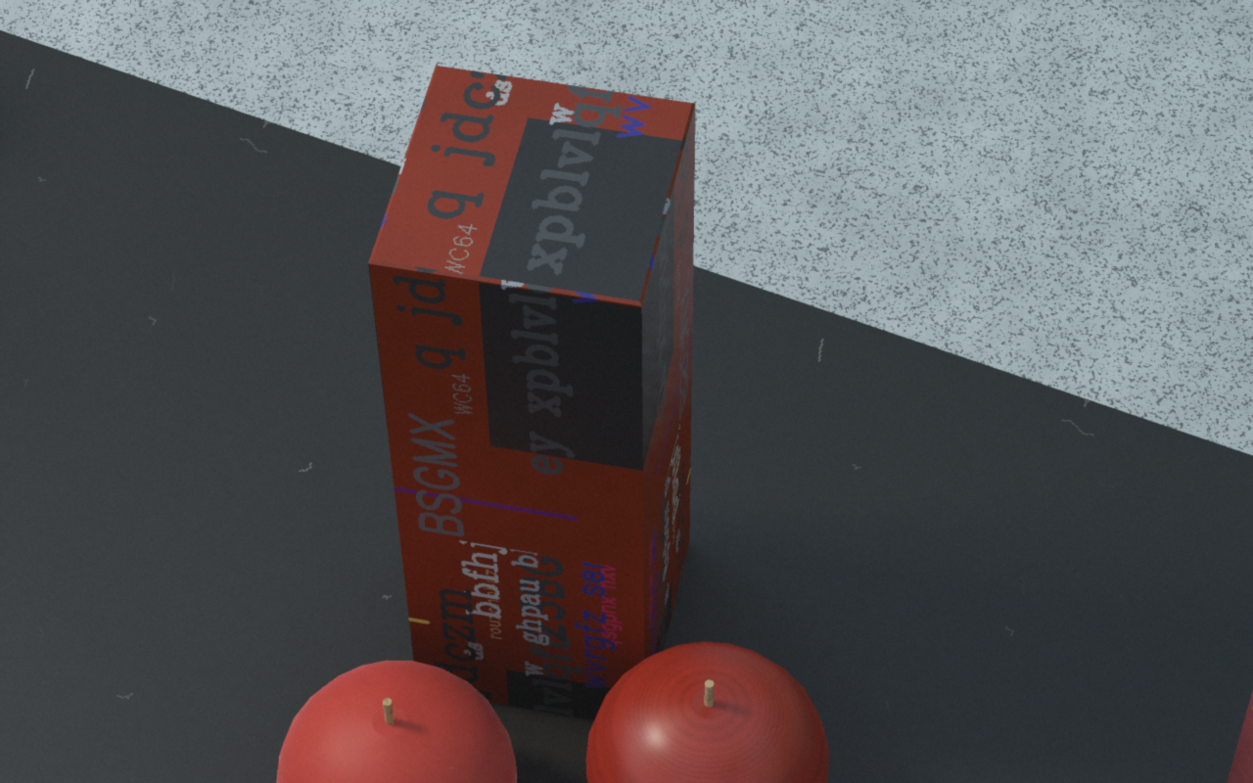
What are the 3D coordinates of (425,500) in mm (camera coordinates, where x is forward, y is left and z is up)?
(861, 56, -30)

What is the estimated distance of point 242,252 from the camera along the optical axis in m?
1.050

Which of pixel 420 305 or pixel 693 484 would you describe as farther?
pixel 693 484

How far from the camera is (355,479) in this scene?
3.253ft

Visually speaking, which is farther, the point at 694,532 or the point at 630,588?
the point at 694,532

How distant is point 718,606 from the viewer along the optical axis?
960 mm

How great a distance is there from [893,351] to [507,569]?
7.75 inches

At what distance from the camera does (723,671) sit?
0.872 metres

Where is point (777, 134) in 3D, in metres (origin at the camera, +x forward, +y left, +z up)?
(1.948, -0.095, 0.161)

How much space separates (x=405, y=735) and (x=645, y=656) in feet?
0.269

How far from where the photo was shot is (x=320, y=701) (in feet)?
2.872

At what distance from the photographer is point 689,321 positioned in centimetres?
88.1

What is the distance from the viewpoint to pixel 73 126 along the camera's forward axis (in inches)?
42.76

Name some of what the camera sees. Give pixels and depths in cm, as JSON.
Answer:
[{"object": "box", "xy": [539, 381], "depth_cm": 80.8}]

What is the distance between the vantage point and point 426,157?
0.805 m

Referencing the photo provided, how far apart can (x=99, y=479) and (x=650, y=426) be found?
0.239m

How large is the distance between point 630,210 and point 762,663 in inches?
6.12

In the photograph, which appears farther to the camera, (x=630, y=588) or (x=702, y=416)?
(x=702, y=416)
